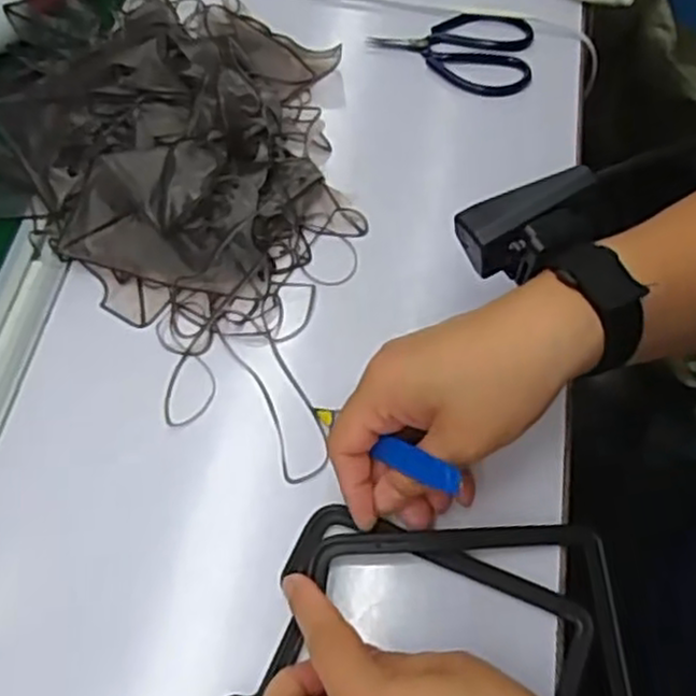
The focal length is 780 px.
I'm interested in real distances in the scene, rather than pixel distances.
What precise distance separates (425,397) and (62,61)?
36.7 cm

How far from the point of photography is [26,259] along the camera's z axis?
0.475 meters

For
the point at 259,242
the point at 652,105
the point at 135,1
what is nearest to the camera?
the point at 259,242

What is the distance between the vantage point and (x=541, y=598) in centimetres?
37.1

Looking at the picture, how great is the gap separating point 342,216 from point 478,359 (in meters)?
0.174

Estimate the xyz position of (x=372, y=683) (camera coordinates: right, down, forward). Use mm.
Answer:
(10, 128, 298)

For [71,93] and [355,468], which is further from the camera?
[71,93]

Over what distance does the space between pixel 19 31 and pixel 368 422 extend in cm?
39.0

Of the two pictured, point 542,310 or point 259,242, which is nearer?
point 542,310

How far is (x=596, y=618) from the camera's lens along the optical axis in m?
0.365

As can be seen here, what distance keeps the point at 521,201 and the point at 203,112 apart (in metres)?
0.216

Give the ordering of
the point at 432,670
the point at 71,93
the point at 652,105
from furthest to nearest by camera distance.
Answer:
the point at 652,105 > the point at 71,93 > the point at 432,670

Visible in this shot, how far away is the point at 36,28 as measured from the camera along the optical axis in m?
0.544

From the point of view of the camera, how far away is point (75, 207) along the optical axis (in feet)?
1.549

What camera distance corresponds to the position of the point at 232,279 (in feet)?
1.482

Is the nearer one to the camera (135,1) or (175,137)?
(175,137)

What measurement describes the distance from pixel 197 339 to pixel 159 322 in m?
0.027

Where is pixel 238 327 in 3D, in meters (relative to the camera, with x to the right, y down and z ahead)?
(-0.062, -0.012, 0.444)

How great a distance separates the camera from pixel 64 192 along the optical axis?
0.464 metres

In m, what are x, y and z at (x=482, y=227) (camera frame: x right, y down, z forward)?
(0.065, -0.058, 0.370)

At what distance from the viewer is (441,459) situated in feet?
1.148

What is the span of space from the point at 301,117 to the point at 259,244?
11.6cm

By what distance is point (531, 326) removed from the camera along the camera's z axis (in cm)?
33.9
